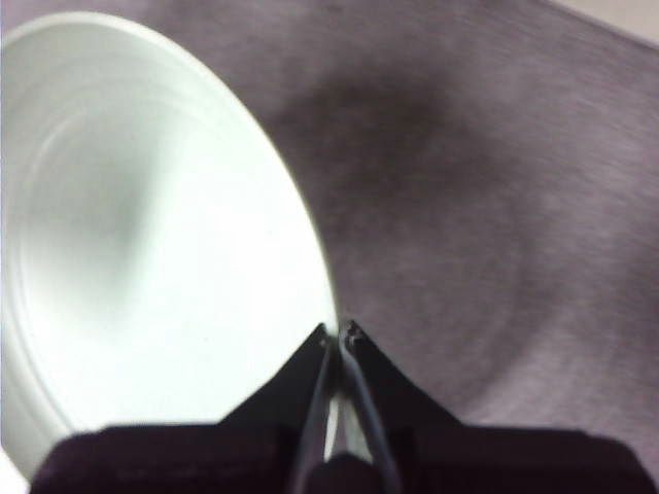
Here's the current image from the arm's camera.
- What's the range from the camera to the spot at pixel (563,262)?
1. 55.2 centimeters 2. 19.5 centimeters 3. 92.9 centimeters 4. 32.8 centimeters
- 2.
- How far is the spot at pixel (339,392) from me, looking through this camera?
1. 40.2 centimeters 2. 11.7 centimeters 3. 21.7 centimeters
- 2.
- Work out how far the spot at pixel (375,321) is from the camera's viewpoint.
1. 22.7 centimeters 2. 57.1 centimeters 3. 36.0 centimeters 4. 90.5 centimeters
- 1.
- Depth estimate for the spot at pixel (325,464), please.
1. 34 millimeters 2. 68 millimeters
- 2.
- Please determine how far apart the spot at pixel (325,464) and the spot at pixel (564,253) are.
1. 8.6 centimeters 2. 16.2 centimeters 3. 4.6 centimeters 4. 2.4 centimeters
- 2.
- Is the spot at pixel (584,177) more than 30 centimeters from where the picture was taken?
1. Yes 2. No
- 2.
